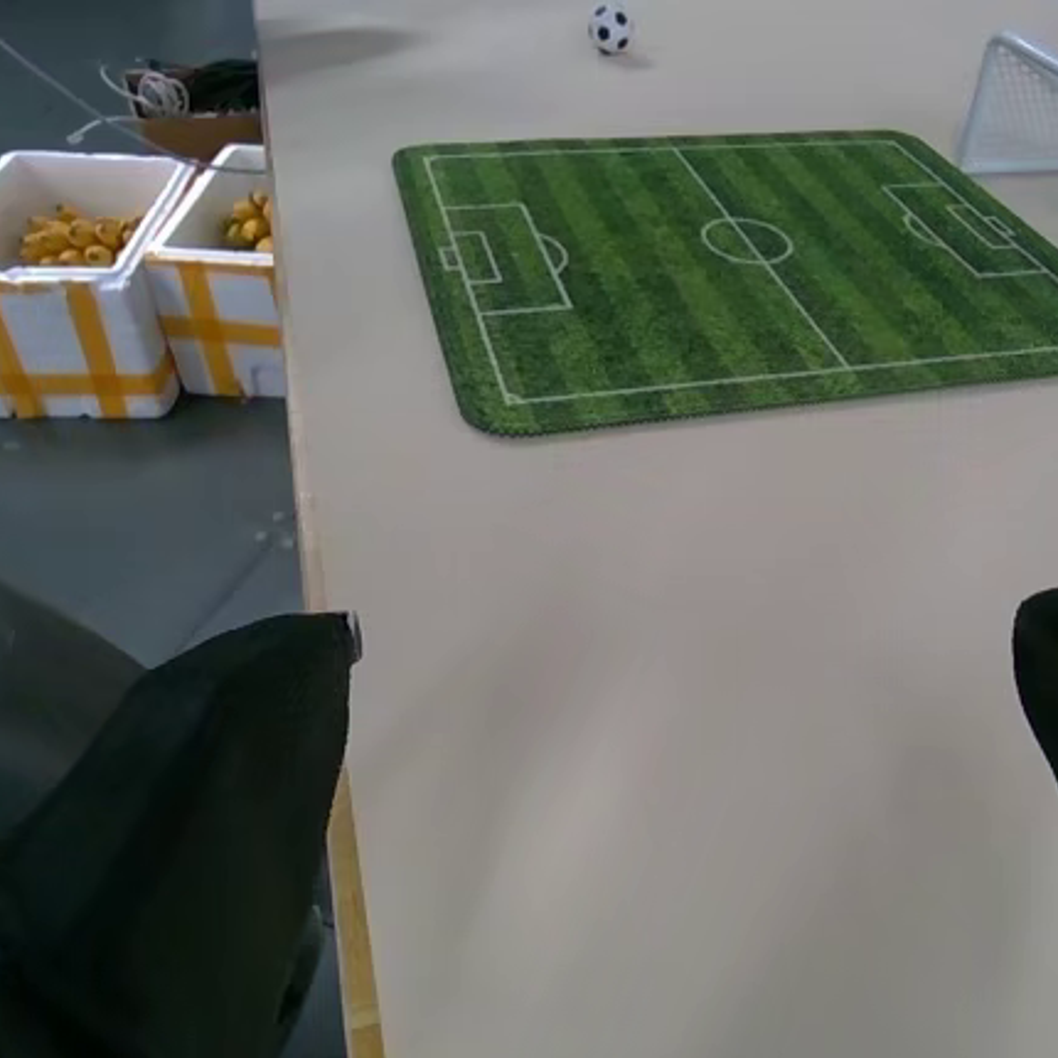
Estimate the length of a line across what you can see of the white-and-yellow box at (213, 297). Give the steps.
Actual size ≈ 35.2 cm
Edge pixels: (202, 175), (222, 393)
Size in pixels = √((222 − 202)² + (393 − 175)²) = 219 px
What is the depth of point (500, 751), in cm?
18.1
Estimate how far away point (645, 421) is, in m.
0.27
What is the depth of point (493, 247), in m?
0.33
